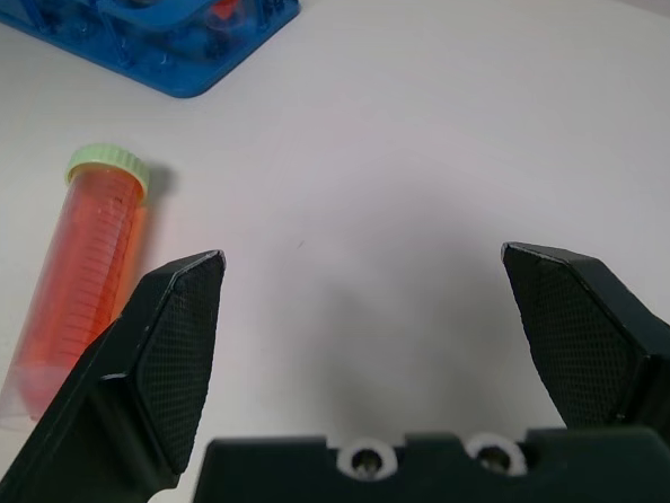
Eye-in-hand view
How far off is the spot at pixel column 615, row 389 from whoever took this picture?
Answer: 2.6 inches
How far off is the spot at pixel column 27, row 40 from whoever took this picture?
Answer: 11.4 inches
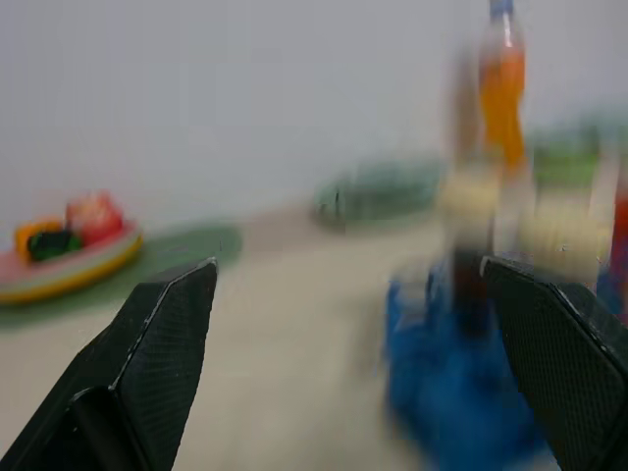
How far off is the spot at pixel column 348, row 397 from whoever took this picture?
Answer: 9.4 inches
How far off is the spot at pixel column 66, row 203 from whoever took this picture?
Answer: 21.3 inches
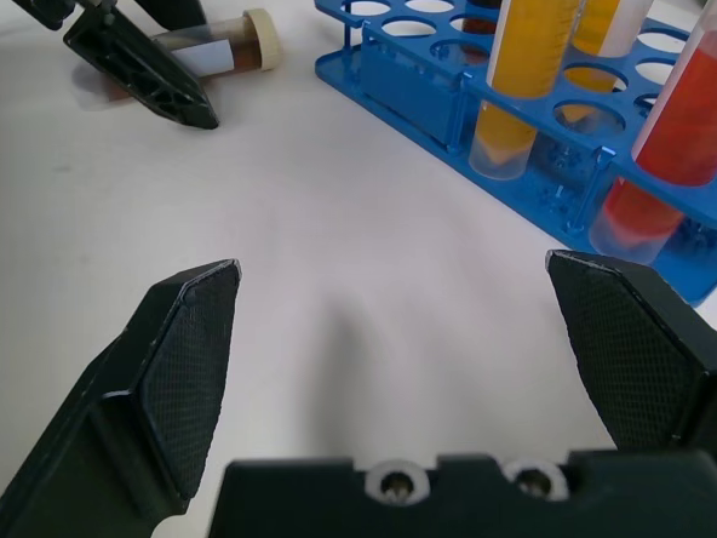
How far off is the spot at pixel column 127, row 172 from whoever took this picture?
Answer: 8.5 inches
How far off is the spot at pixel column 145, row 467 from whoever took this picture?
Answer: 2.5 inches
